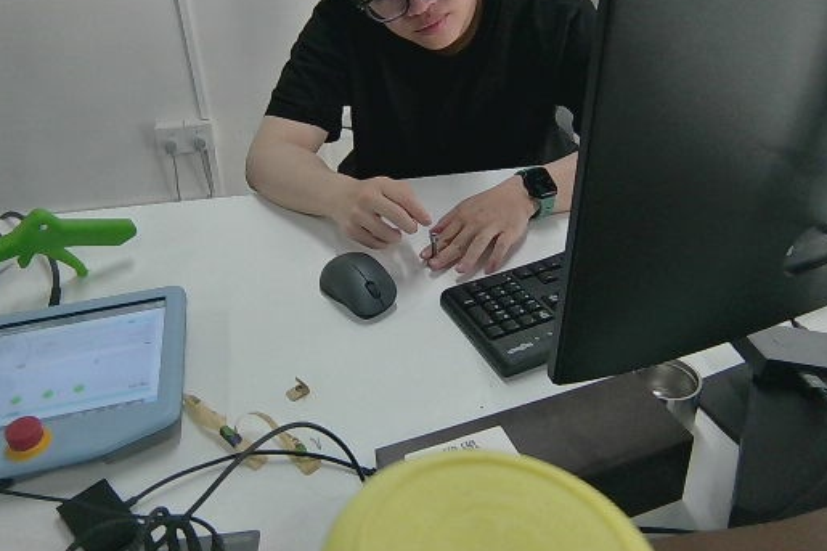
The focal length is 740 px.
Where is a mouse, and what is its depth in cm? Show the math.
Pixel: (354, 278)
Endpoints: (329, 262), (391, 305)
Apparent span = sqrt((391 - 329)^2 + (305 - 262)^2) = 75 px
Physical span: about 8.9 cm
Distance = focal length * physical span / apparent span = 740 * 8.9 / 75 = 87.8 cm
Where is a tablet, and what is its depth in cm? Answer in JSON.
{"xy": [15, 395], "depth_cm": 68.7}
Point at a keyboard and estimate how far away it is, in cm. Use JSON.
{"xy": [503, 310], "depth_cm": 77.8}
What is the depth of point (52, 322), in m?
0.782
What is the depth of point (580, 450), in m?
0.549
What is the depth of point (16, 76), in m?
2.147
